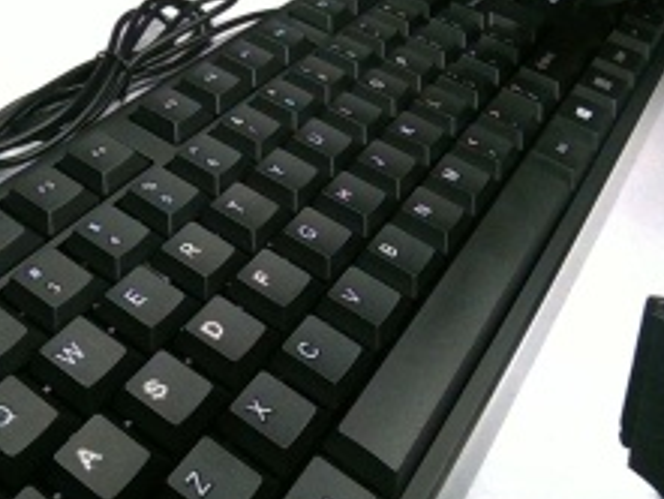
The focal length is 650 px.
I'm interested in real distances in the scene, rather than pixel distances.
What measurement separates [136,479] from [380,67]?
160 millimetres

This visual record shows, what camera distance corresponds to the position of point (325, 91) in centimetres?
21.0

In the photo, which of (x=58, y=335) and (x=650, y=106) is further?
(x=650, y=106)

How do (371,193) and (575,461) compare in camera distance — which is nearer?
(575,461)

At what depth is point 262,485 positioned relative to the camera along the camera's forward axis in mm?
120

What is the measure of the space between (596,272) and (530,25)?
0.110 m

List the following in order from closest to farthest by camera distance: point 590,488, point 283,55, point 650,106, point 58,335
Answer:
1. point 58,335
2. point 590,488
3. point 283,55
4. point 650,106

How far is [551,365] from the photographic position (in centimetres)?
17.5

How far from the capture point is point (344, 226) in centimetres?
17.6

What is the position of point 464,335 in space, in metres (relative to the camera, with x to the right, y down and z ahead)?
(0.030, 0.020, 0.155)

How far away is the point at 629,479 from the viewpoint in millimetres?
156

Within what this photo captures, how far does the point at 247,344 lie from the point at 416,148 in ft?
0.292

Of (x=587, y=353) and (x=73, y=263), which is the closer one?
(x=73, y=263)

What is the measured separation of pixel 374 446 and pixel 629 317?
99 mm

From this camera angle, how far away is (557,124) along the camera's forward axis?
8.70 inches

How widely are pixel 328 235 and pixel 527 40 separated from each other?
0.450ft

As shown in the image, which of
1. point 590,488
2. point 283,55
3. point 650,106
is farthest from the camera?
point 650,106

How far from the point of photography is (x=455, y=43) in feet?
0.800

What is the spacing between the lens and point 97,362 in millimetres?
128

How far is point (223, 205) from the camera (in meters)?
0.165

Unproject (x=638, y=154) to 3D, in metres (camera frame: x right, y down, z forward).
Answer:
(0.109, -0.034, 0.250)

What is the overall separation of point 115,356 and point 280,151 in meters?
0.079

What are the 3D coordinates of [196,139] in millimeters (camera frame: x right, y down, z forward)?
(-38, -31, 180)
